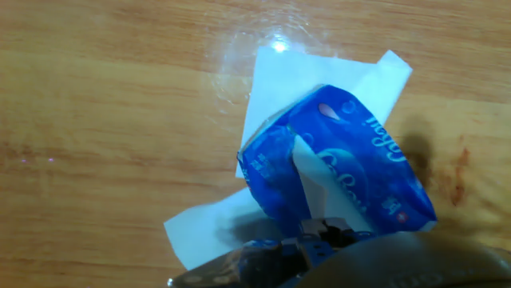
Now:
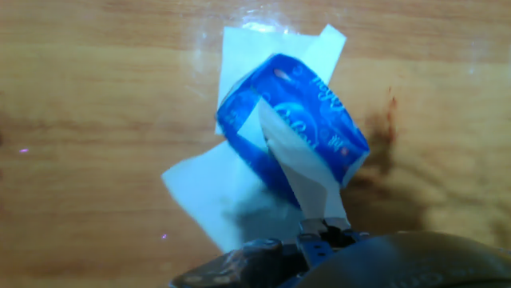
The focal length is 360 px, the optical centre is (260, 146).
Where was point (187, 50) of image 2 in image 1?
[209, 72]
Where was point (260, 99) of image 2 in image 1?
[299, 141]
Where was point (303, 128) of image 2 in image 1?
[352, 183]
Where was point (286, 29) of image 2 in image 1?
[335, 53]
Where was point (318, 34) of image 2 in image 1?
[376, 62]
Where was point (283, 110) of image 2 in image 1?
[329, 158]
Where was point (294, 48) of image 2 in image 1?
[344, 77]
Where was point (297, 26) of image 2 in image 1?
[349, 50]
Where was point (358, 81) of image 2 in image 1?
[422, 123]
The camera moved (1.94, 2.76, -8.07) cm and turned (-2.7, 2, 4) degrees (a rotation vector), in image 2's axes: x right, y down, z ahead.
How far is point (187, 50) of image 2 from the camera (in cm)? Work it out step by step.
Match in image 1: (209, 72)
Lens distortion: small
With the camera's turn undone = (209, 72) rotated by (2.7, -2, -4) degrees = (190, 58)
Parallax in y = 58 - 50 = 8 px, too small to triangulate
Depth ≈ 39.0 cm
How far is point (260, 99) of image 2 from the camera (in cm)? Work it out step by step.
Match in image 1: (299, 141)
Lens distortion: small
With the camera's turn undone = (299, 141) rotated by (2.7, -2, -4) degrees = (285, 122)
Parallax in x = 285 - 260 = 25 px
Pixels from centre = 285 - 260 = 25 px
Depth = (focal length · move right - pixels from centre · move ahead) / parallax = (360 · 1.94 - 25 · (-8.07)) / 25 = (698.4 - (-201.75)) / 25 = 900.15 / 25 = 36.0 cm
